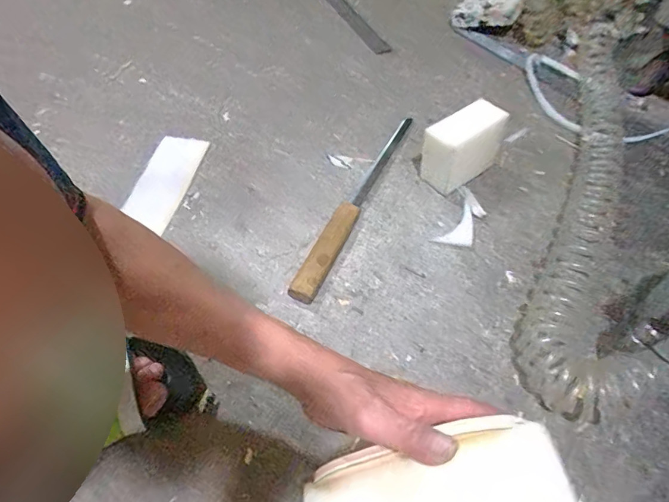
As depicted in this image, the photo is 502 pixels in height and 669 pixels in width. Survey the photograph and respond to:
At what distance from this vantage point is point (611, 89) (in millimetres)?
761

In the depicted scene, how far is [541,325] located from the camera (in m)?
0.52

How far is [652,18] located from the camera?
0.76 metres

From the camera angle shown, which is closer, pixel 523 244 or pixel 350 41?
pixel 523 244

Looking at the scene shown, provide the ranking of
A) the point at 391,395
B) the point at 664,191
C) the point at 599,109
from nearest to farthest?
the point at 391,395, the point at 664,191, the point at 599,109

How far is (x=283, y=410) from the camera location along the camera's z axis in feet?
1.52

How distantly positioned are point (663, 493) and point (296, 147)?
635 millimetres

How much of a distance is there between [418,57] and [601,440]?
0.92m

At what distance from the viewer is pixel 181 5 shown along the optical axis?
107.3 centimetres

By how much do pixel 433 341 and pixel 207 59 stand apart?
2.545 ft

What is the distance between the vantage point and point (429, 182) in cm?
66.8

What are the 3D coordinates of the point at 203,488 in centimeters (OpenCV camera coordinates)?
(-12.8, 23.0, 42.0)

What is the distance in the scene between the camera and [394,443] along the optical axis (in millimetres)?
268

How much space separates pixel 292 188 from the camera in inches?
26.52

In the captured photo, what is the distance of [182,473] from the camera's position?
426 mm

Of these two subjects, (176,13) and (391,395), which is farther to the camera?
(176,13)

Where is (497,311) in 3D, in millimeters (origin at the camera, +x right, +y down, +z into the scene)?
(199, 74, 538)

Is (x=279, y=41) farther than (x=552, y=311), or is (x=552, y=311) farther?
(x=279, y=41)

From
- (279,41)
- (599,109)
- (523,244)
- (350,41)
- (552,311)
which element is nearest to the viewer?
(552,311)

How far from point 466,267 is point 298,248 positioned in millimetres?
223

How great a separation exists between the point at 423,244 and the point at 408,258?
31mm

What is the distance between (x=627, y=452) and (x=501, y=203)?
1.117 ft

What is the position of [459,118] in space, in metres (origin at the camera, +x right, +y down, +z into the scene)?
(0.184, -0.196, 0.649)
